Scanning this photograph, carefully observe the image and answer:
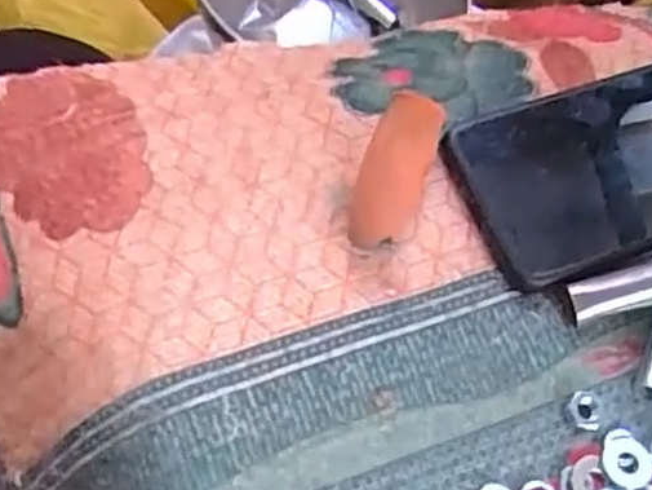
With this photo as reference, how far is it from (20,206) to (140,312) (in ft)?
0.230

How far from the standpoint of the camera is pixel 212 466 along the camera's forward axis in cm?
29.1

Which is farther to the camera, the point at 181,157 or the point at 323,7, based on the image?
the point at 323,7

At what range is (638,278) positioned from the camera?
31.9 cm

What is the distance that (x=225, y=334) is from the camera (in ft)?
1.025

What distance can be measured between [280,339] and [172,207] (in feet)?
0.219

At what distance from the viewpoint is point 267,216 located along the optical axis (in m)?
0.336

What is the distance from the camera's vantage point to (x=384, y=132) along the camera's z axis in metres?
0.343

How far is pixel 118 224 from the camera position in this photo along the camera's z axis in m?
0.333

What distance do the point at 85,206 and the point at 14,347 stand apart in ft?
0.193

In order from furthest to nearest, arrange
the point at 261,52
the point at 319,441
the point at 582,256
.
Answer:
the point at 261,52
the point at 582,256
the point at 319,441

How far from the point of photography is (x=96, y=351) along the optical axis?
31.5 cm

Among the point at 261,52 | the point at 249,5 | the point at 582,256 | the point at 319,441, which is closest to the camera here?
the point at 319,441

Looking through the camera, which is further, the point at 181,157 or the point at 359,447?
the point at 181,157

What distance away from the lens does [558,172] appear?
34.3 centimetres

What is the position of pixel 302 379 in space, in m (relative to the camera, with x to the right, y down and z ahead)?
(-0.008, 0.047, 0.306)

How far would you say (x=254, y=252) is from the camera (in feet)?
1.078

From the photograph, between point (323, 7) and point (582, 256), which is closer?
point (582, 256)

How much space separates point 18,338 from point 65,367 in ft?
0.079

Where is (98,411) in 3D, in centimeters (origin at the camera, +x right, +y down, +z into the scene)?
(-7.9, 5.8, 30.7)

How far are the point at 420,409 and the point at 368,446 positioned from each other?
0.024 meters

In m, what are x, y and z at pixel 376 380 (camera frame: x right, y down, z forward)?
(0.018, 0.049, 0.309)

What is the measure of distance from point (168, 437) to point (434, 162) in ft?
0.487
